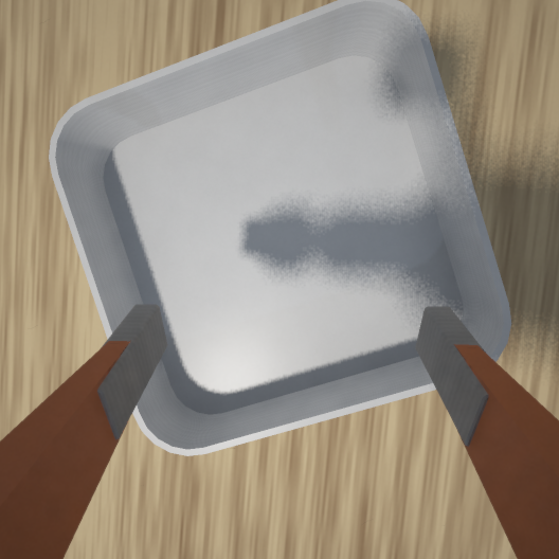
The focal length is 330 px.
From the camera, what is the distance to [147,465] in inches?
9.20

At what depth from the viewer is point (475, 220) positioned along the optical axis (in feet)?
0.543

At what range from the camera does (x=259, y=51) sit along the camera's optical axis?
0.179m

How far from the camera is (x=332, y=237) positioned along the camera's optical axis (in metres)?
0.214

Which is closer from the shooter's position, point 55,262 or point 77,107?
point 77,107

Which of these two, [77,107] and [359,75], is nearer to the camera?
[77,107]

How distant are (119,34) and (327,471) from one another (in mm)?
328

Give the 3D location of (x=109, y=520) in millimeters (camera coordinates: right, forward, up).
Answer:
(-124, 238, -176)

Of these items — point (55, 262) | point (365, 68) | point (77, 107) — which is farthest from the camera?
point (55, 262)

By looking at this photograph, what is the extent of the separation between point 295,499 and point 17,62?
0.358 metres

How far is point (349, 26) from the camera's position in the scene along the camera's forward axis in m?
0.182

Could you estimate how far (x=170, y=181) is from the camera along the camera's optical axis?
0.220 metres

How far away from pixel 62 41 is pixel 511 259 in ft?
1.087

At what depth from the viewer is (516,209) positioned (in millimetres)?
207

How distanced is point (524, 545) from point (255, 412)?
0.157 meters

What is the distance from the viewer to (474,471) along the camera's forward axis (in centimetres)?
21.6

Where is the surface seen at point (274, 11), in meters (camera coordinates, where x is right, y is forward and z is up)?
(-0.003, 0.213, 0.173)
